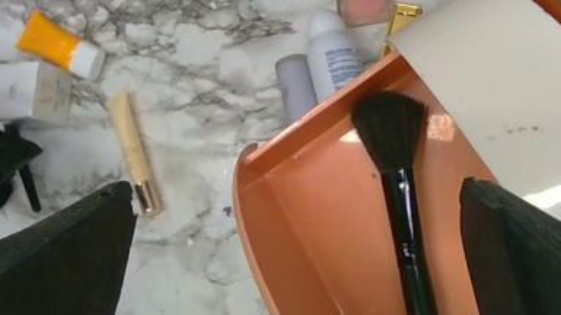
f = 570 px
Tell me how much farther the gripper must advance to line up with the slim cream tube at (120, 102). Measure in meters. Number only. 0.288
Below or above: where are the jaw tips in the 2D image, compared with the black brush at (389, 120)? below
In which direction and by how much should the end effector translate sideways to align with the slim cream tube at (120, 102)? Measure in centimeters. left 18.6
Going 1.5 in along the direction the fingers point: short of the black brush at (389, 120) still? yes
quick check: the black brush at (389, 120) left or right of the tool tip right
